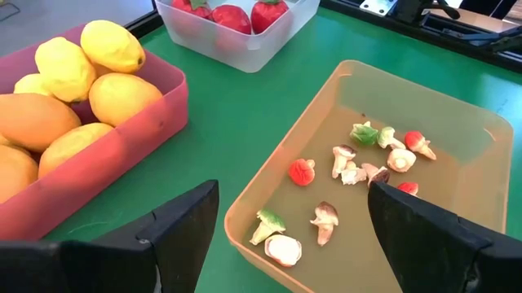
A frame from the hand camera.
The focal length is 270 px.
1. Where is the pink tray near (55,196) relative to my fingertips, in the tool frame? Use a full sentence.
The fingertips will meet the pink tray near (55,196) after a gripper-frame move of 19.4 cm left, 6.3 cm down and 10.5 cm forward.
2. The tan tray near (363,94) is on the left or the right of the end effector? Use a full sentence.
To reach the tan tray near (363,94), the hand has to go right.
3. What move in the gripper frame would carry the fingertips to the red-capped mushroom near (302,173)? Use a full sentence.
In the end effector's own frame, reaching the red-capped mushroom near (302,173) takes a move of 3.0 cm right, 6.4 cm down and 15.4 cm forward.
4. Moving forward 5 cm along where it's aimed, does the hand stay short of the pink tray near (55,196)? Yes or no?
yes
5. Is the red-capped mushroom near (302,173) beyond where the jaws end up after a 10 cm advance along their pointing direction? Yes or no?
yes
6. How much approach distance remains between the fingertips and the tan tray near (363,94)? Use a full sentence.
The forward offset of the tan tray near (363,94) from the gripper's fingertips along the tool axis is 23.7 cm.
